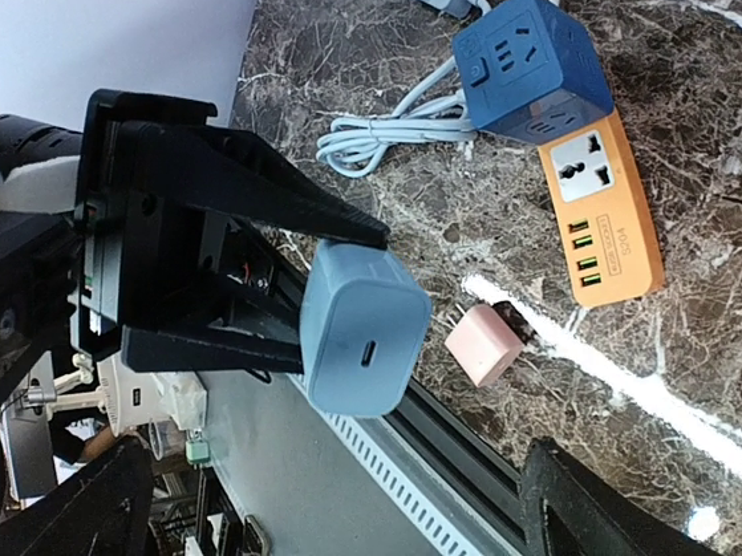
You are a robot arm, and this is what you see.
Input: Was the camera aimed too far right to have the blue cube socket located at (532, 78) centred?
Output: no
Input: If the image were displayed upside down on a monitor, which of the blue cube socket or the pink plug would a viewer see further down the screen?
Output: the blue cube socket
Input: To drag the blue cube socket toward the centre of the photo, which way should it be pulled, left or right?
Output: left
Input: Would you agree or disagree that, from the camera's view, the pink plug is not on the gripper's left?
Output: agree
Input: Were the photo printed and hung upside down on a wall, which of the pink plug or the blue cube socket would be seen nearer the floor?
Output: the blue cube socket
